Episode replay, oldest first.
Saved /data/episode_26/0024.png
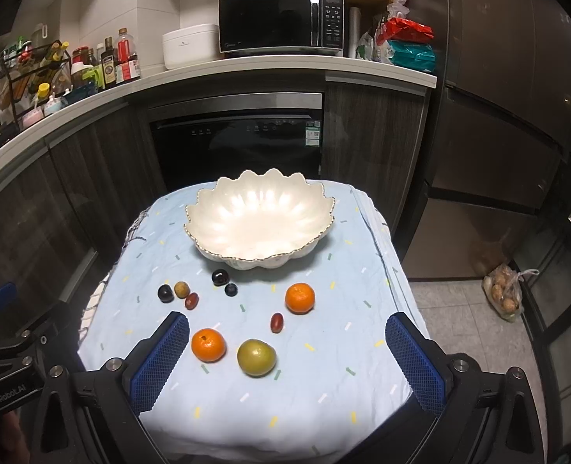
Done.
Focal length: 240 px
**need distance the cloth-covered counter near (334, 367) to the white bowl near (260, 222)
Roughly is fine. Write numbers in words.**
Thirty-two centimetres.

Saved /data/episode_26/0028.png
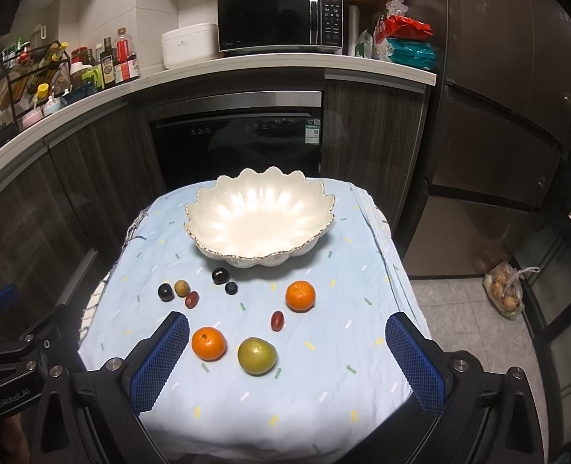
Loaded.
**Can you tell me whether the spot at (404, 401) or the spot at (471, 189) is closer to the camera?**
The spot at (404, 401).

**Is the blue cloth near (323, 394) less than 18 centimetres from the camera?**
No.

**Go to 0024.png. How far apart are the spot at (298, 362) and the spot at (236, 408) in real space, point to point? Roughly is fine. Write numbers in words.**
Ten centimetres.

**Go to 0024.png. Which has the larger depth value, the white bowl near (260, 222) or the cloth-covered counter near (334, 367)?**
The white bowl.

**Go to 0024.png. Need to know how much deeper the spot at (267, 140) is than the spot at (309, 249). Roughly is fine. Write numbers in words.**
Thirty-four centimetres.

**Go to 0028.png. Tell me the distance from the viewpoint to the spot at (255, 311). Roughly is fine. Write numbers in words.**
Thirty-four centimetres.

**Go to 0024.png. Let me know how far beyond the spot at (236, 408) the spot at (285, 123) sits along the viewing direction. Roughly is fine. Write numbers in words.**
Forty-five centimetres.

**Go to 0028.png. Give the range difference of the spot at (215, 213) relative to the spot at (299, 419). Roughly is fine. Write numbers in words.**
Twenty-eight centimetres.

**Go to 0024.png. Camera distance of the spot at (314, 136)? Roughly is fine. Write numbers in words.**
Seventy centimetres.

